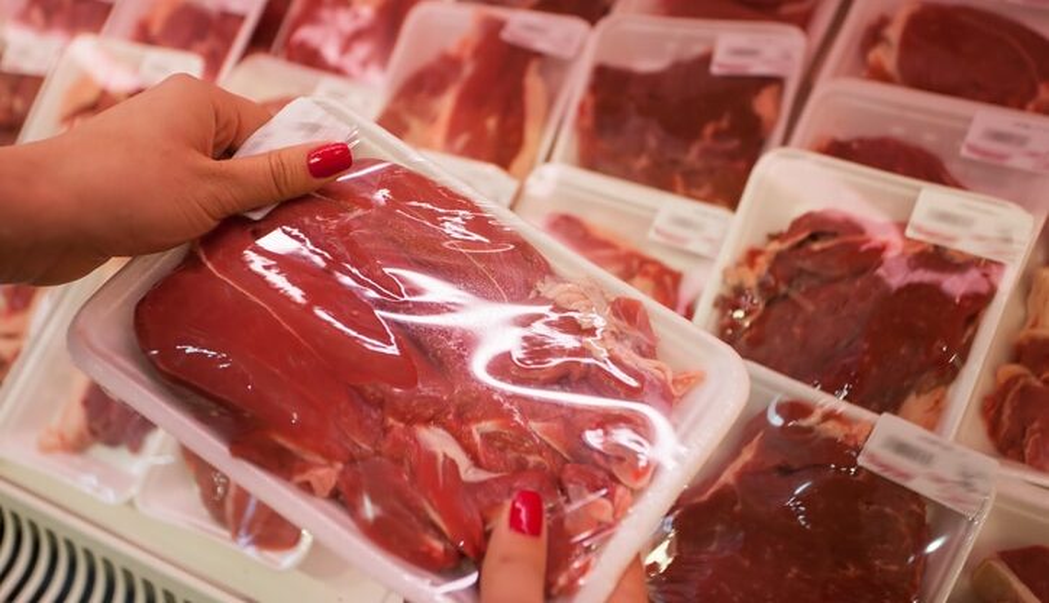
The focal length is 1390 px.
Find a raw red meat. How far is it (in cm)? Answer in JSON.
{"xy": [413, 364], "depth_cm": 66.9}
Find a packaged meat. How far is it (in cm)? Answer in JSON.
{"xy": [864, 284], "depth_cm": 84.4}
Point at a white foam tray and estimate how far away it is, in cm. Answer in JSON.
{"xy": [861, 202], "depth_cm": 88.9}
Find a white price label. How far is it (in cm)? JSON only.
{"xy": [930, 466], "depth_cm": 75.1}
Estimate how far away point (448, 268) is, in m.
0.69
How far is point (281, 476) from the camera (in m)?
0.66
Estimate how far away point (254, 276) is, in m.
0.69
